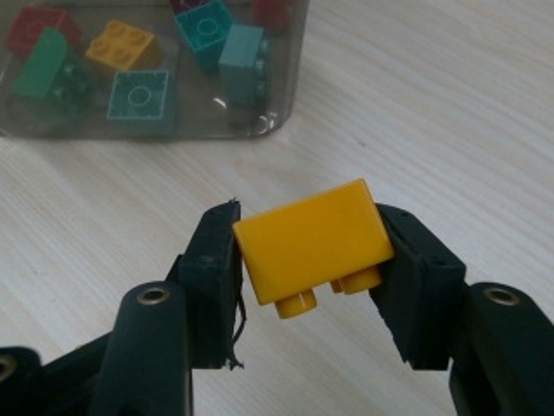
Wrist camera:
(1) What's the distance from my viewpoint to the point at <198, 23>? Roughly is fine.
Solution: 0.13 metres.
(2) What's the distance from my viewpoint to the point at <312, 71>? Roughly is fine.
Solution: 0.25 metres.
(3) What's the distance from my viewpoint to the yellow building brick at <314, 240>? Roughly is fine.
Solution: 0.08 metres.
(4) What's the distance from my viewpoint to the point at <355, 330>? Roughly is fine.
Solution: 0.19 metres.
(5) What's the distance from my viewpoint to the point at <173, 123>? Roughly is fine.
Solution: 0.21 metres.
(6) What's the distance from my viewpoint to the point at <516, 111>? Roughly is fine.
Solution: 0.23 metres.
